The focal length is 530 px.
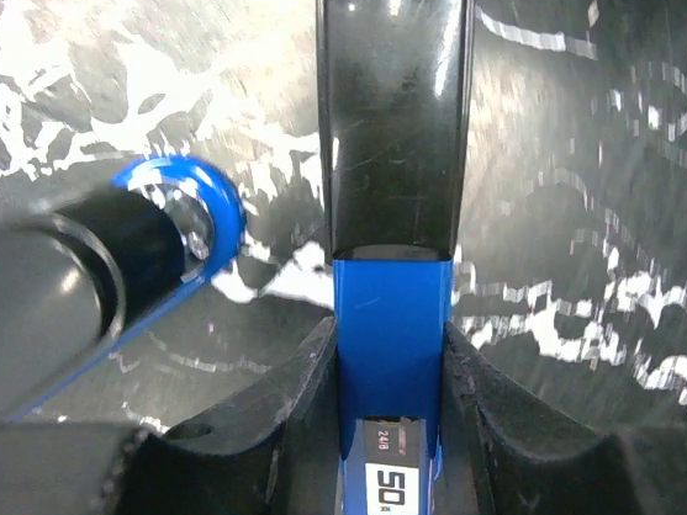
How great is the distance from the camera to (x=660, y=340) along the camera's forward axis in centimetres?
16.7

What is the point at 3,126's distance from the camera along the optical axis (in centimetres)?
14.8

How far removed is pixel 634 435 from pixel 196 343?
145 mm

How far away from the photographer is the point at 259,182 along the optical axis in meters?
0.153

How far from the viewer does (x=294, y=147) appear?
151mm

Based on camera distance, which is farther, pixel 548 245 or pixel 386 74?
pixel 548 245

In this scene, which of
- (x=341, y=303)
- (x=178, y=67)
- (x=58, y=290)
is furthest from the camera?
(x=178, y=67)

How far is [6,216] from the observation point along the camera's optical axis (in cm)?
15.3

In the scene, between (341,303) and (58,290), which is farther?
(341,303)

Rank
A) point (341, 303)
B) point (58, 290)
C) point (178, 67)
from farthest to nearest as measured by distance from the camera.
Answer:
1. point (178, 67)
2. point (341, 303)
3. point (58, 290)

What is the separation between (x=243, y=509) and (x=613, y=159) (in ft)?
0.481

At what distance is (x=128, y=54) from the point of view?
0.145 meters

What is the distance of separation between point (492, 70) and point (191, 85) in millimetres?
83

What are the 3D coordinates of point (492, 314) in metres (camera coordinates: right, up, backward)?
(0.047, -0.018, -0.164)

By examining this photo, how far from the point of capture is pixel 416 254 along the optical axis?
10.5cm

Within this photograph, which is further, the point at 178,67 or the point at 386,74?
the point at 178,67

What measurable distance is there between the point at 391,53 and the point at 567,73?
0.268 ft

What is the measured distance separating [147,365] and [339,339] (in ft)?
0.236

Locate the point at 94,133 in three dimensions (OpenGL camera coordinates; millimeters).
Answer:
(-66, 33, -149)

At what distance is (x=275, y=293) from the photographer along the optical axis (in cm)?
16.0

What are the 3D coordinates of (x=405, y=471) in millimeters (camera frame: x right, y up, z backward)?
(15, -52, -128)

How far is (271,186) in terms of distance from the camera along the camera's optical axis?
0.153 meters
